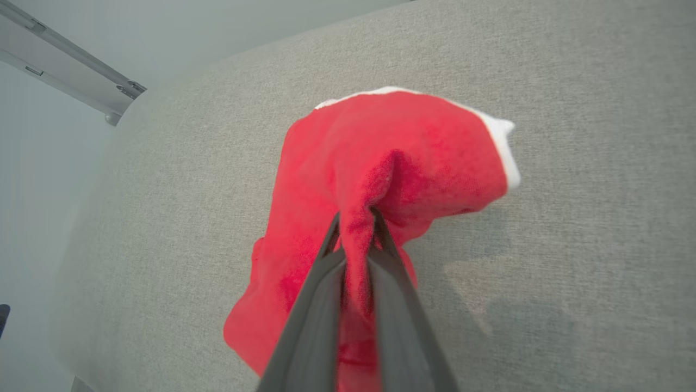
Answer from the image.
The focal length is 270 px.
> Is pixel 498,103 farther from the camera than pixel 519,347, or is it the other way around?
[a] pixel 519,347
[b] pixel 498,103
b
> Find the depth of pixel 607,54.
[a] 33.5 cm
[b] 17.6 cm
b
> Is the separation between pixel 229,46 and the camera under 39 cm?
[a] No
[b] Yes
a
